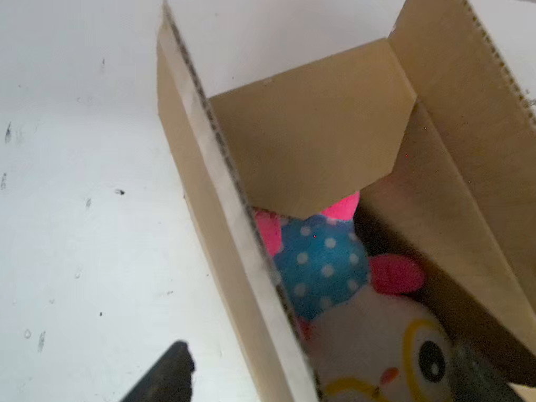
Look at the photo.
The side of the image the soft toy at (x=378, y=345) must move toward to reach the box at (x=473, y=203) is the right.
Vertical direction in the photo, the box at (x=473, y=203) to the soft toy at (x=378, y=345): down.
